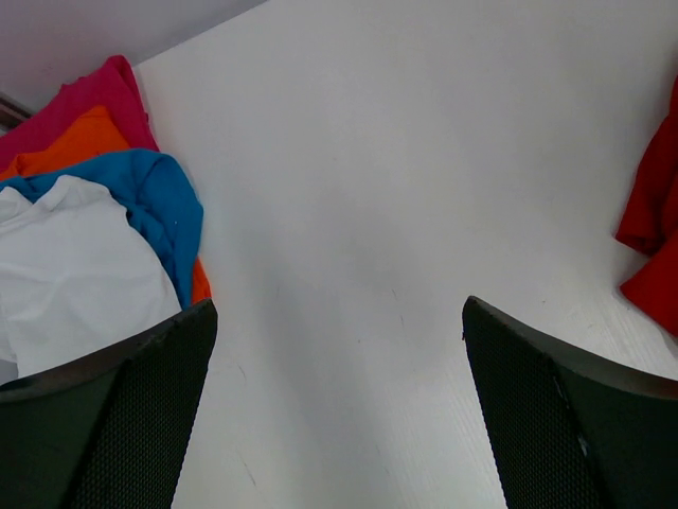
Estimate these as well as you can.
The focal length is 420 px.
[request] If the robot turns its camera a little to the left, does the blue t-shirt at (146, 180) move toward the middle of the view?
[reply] yes
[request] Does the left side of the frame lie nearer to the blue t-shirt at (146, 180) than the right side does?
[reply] yes
